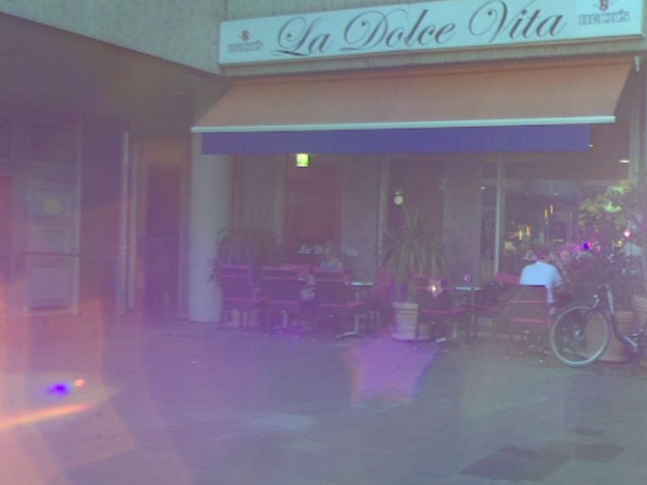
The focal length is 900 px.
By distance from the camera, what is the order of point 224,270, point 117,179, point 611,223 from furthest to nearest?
point 117,179
point 224,270
point 611,223

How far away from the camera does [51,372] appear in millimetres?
8664

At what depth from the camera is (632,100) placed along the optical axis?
435 inches

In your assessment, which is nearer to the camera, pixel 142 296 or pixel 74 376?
pixel 74 376

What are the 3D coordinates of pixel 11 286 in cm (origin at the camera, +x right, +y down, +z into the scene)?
(-441, 62, 1419)

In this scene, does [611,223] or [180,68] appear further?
[180,68]

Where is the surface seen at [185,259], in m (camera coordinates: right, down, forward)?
(-2.12, 0.27, 15.12)

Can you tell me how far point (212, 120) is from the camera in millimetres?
12541

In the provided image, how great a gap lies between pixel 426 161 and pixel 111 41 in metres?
5.24

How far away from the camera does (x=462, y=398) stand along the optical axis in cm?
760

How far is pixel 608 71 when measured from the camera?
1004cm

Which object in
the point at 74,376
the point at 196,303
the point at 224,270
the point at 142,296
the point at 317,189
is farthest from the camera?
the point at 317,189

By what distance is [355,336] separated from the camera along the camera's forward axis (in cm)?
1149

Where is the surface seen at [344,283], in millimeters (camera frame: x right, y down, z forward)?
(290, 492, 11461)

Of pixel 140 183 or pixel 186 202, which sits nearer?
pixel 186 202

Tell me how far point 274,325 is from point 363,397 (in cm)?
526

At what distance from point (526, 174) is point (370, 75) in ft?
22.8

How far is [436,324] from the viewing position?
11321 millimetres

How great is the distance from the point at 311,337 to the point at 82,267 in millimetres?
5222

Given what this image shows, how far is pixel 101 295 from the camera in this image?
15.5 meters

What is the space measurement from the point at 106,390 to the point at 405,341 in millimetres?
4312

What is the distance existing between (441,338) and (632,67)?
4.14 metres

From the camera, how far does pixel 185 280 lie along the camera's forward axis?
49.5ft
